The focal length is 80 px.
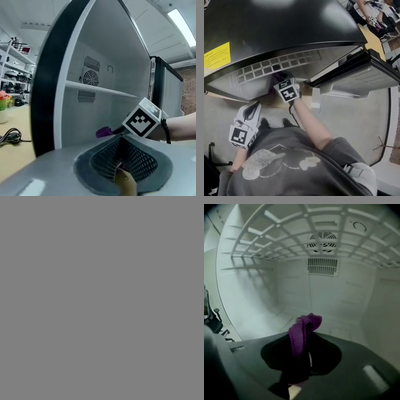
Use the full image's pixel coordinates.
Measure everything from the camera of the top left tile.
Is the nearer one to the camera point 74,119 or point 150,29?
point 74,119

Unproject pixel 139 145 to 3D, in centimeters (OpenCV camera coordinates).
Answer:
(4.0, 5.1, 7.0)

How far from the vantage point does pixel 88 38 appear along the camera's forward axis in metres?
0.267

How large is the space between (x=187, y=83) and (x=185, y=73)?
0.414 metres

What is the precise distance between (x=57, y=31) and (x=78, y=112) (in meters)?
0.301

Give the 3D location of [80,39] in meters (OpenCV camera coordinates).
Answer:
(-0.079, -0.220, 0.279)

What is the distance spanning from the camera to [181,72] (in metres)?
1.907

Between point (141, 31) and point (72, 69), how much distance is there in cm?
243.8

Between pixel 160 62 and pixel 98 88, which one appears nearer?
pixel 98 88

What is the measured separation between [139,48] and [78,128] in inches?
16.29

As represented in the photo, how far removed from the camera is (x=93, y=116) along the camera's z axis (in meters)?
0.395

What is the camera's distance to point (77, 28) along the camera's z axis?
0.081 meters

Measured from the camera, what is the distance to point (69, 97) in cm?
30.7

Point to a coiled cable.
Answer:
(3, 136)

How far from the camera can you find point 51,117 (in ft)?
0.264

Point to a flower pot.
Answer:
(0, 108)

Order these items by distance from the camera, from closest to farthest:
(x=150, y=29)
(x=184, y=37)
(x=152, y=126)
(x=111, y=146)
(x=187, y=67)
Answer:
1. (x=111, y=146)
2. (x=152, y=126)
3. (x=184, y=37)
4. (x=150, y=29)
5. (x=187, y=67)

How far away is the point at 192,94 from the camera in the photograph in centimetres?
153.0

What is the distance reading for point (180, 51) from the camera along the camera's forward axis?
1.549 meters
